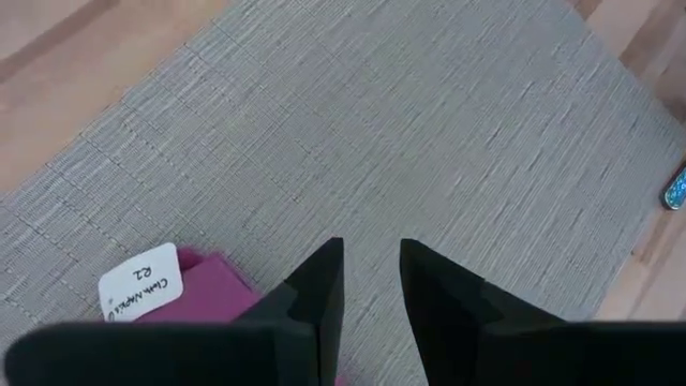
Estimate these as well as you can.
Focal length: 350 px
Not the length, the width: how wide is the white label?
Looks like 3.2 cm.
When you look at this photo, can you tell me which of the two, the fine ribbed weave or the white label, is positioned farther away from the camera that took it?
The fine ribbed weave lies farther out.
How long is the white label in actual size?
My estimate is 4.8 cm.
